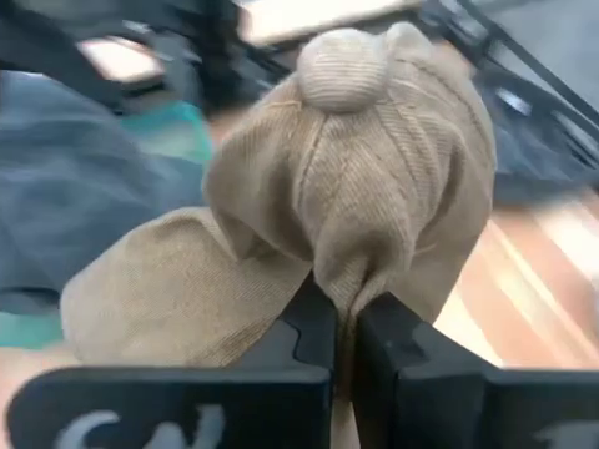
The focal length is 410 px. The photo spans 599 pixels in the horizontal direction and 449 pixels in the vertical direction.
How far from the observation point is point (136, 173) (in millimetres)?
375

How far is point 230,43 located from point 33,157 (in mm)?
260

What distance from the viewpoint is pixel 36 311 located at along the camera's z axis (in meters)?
0.335

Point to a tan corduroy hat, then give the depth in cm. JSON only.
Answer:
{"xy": [340, 162], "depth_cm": 8.9}

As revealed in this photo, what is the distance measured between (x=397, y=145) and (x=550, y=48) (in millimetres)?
2472

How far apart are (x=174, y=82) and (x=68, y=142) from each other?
22.4 cm

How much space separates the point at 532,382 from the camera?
1.37 inches

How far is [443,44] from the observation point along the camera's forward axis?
2.058 ft

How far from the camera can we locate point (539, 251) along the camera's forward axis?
0.453 meters

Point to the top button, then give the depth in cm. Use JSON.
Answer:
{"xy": [340, 69], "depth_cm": 9.0}

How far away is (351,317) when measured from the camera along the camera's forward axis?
85 millimetres

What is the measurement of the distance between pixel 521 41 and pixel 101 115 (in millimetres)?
2288

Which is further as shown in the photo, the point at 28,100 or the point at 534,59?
the point at 534,59

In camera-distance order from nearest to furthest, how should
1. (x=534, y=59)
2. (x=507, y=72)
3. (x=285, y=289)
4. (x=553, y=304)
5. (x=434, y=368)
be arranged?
(x=434, y=368) → (x=285, y=289) → (x=553, y=304) → (x=507, y=72) → (x=534, y=59)

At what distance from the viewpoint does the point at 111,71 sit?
0.563m

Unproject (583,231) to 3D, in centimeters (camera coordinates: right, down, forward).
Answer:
(33.1, 0.8, 46.8)

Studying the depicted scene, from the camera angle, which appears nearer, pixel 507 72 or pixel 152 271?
pixel 152 271

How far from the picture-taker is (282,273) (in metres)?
0.121

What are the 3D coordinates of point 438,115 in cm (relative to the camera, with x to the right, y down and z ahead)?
(3.3, -2.6, 9.5)
